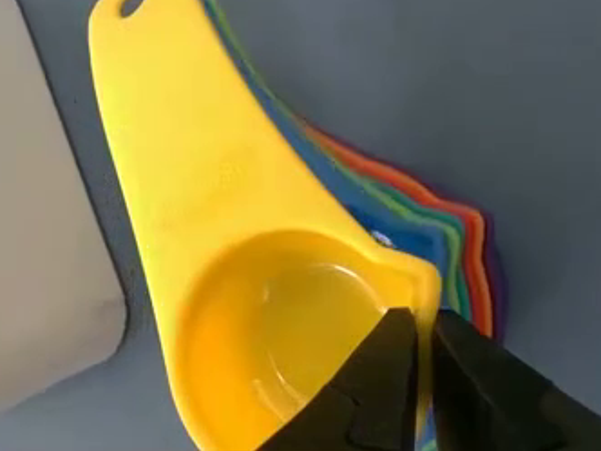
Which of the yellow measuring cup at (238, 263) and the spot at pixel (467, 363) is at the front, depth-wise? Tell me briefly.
The spot at pixel (467, 363) is closer.
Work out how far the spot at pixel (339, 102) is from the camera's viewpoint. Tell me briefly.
Close to 0.211m.
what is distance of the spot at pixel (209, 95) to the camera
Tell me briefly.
Close to 0.134m.
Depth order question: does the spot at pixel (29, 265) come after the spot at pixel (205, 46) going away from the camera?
Yes.
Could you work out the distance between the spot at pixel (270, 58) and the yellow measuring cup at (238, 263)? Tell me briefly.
Estimated: 0.120m.
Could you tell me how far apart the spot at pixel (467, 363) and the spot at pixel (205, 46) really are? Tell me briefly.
I get 0.095m.
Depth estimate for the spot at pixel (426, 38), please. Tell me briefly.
The depth is 0.197m.
